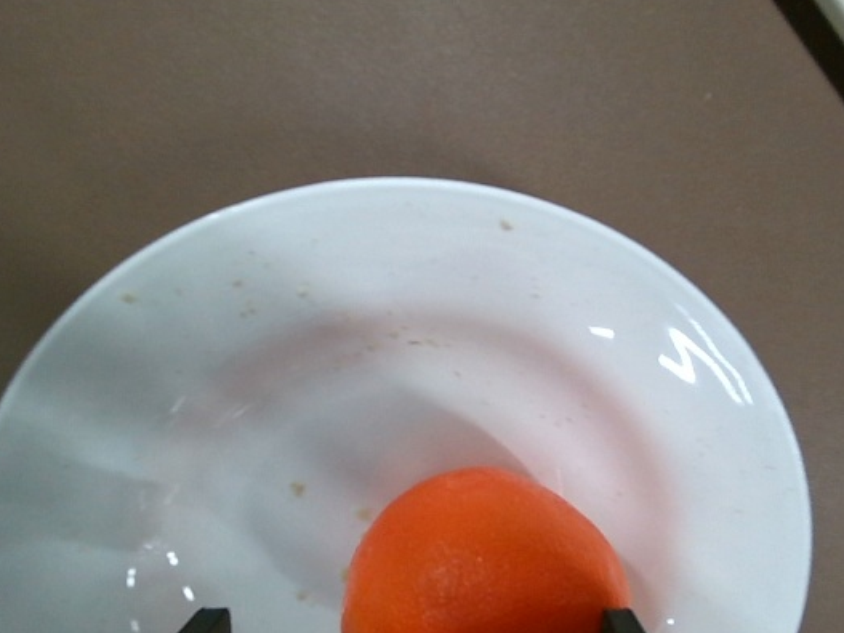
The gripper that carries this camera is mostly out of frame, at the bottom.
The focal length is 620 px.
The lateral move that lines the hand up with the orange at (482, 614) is 1.6 cm right.
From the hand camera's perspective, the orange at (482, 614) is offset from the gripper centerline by 1.5 cm up.
